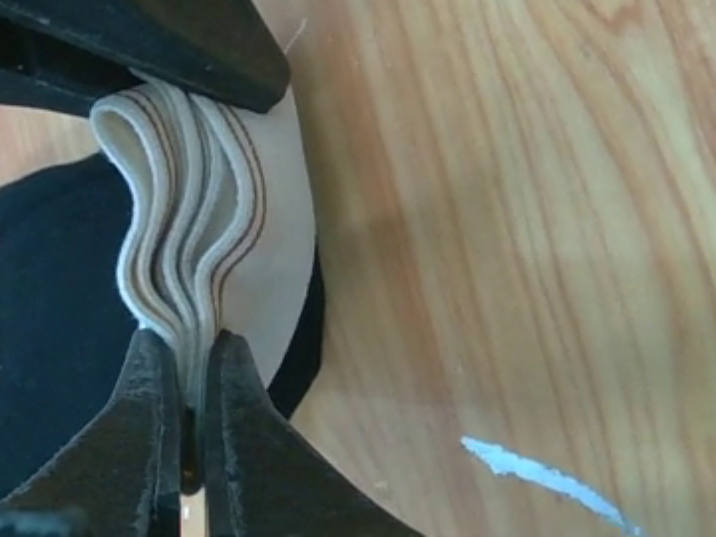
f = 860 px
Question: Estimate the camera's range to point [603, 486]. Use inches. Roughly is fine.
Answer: 6 in

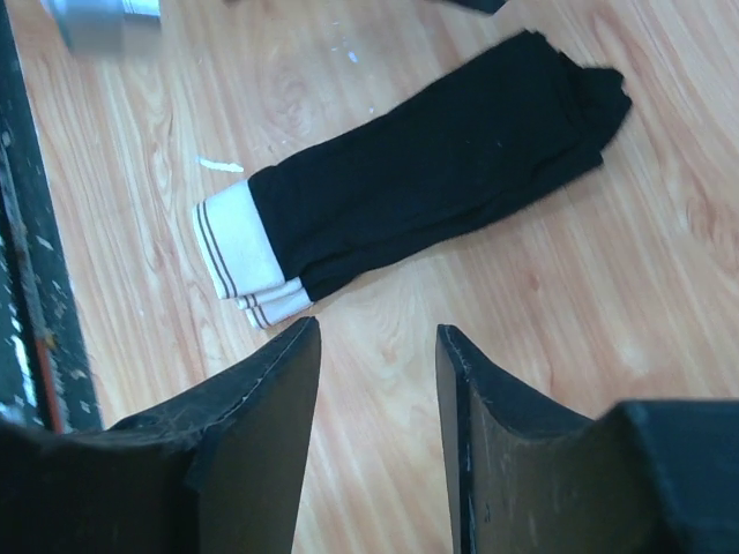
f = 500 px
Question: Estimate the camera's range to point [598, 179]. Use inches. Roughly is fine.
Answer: 11 in

